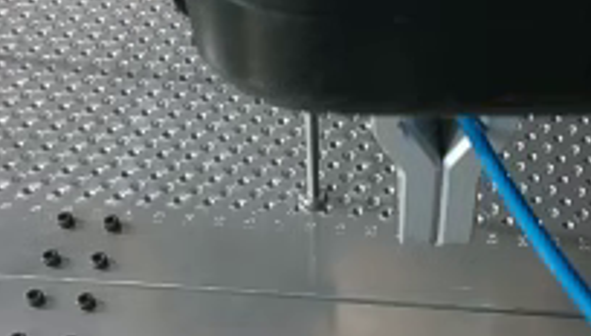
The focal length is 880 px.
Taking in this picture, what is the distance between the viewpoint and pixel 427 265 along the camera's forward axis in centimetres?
55.3

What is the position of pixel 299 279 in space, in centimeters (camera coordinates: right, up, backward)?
(0.3, -7.0, -55.0)

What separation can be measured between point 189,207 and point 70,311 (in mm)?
102

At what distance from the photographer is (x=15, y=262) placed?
0.57 metres

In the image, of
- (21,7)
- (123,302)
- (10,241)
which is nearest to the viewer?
(123,302)

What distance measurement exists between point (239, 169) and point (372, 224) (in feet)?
0.34

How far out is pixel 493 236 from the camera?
1.859ft

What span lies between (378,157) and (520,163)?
10.0cm

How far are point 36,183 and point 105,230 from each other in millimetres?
67

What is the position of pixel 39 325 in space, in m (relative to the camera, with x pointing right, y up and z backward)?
(-0.150, -0.093, -0.535)

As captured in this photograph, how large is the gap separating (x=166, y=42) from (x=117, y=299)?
243mm

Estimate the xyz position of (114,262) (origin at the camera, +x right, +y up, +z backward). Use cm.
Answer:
(-11.3, -5.9, -56.5)

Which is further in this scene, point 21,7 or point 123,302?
point 21,7

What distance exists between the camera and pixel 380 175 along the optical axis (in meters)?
0.61

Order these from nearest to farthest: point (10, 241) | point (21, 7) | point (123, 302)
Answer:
point (123, 302), point (10, 241), point (21, 7)

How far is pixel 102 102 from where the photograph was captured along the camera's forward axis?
2.180 feet

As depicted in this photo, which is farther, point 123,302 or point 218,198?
point 218,198

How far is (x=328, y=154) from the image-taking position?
0.62 m

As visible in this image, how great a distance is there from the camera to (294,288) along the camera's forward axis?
1.792 ft

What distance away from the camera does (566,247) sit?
1.831ft

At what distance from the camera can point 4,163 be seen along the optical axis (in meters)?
0.62

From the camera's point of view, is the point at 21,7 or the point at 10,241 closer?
the point at 10,241

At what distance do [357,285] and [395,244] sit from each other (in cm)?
4.0
